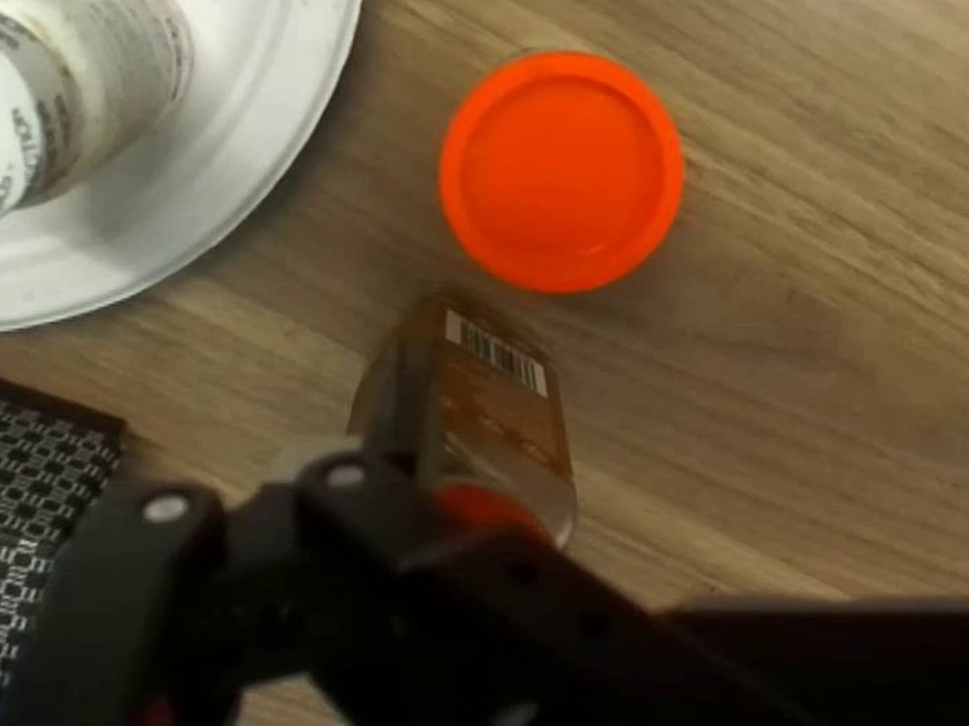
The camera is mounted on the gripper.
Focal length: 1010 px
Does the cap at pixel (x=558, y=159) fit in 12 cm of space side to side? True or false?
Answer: True.
